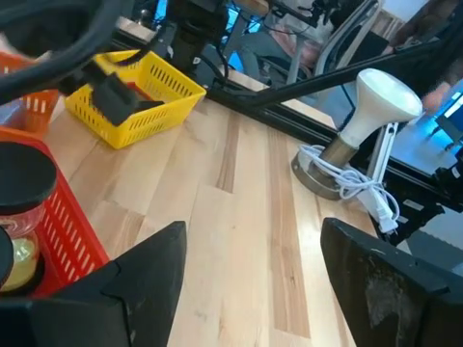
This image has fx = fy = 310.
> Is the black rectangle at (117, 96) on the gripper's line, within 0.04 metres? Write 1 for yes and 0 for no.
0
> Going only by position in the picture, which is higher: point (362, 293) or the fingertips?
the fingertips
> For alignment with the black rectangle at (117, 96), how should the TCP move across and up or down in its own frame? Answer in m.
0.098 left / 0.031 up
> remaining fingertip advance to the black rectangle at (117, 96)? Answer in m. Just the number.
0.151
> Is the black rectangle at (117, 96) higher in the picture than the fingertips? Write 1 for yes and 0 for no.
1
